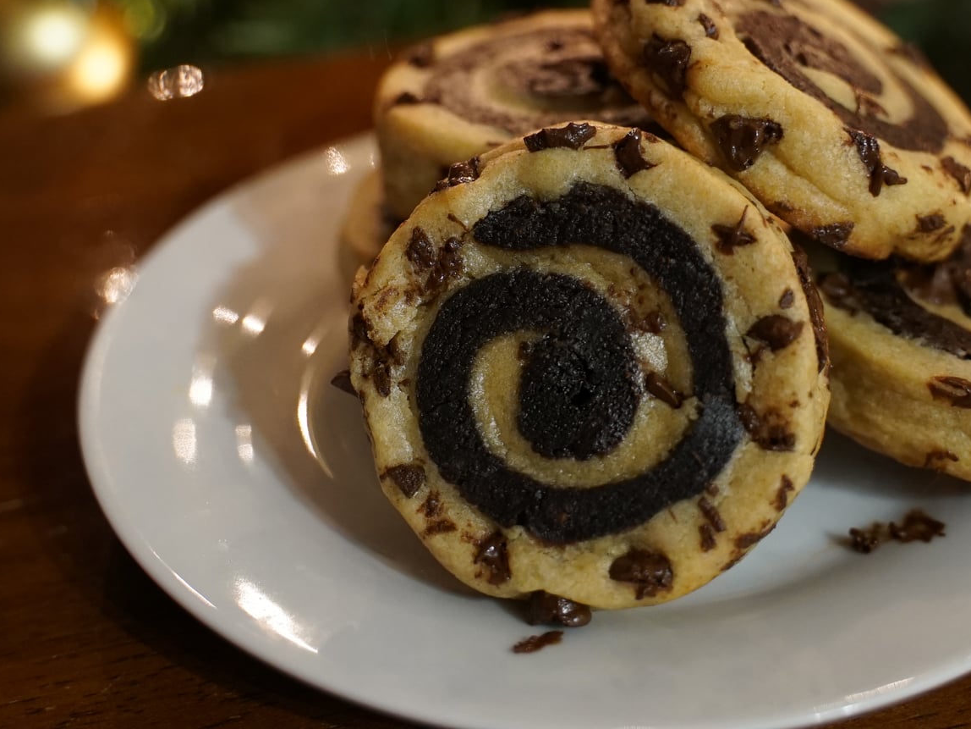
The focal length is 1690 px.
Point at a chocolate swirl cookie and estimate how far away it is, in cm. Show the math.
Location: (590, 370)
Edge pixels: (493, 151), (683, 593)
Apparent size = √((683 - 493)² + (593 - 151)²) = 481 px
Actual size ≈ 7.0 cm
Depth = focal length × actual size / apparent size = 1690 × 7.0 / 481 = 24.6 cm
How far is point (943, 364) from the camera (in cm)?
26.6
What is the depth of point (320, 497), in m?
0.266
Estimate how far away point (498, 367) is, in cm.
25.2
